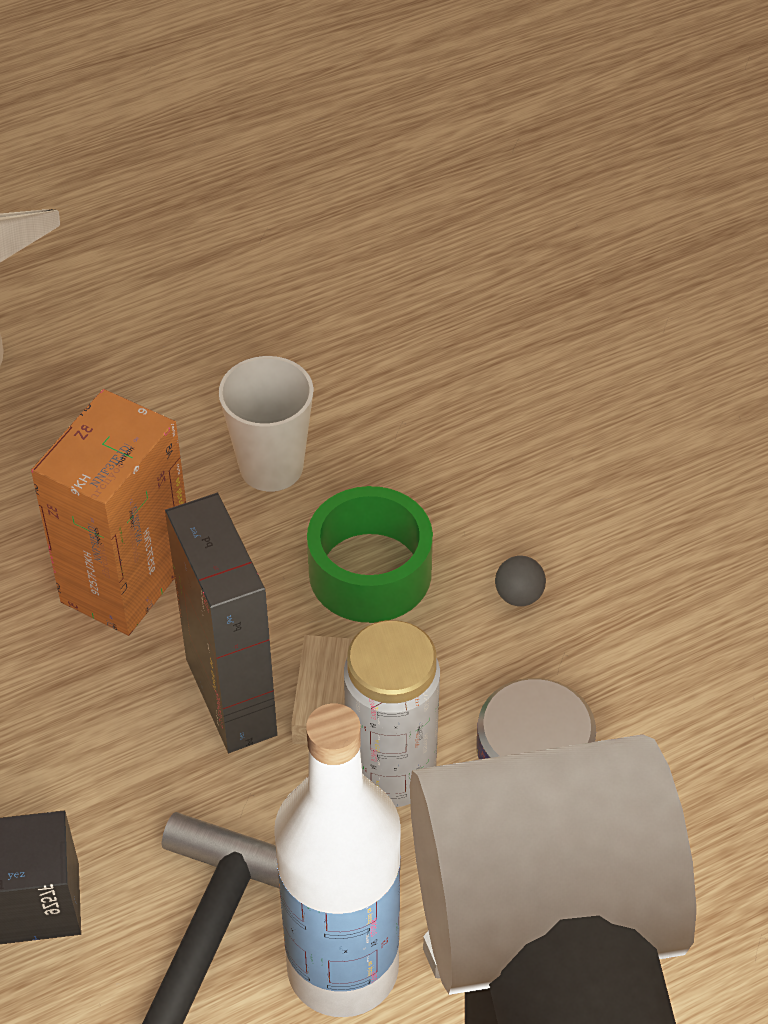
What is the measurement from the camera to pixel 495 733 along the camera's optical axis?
1.386 metres

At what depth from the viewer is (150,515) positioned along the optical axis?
1428mm

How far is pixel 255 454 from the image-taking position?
152.6cm

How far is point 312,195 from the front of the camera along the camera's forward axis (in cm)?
178.7

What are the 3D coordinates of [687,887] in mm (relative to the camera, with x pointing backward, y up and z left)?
(-695, -134, -109)

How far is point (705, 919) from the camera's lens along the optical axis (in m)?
1.334

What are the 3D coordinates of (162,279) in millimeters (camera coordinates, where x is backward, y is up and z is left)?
(-1720, 206, 196)

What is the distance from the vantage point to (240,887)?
1328 mm

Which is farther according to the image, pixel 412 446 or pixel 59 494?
pixel 412 446

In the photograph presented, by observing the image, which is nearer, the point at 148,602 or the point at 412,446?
the point at 148,602

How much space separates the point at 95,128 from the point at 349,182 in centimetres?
25.4

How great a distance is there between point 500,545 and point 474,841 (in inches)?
33.58

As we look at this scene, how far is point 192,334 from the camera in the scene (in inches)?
66.07

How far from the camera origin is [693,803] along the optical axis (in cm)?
139.1

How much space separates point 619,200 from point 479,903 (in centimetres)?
119.1

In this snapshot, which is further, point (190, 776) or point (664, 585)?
point (664, 585)

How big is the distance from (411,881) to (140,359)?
544 millimetres
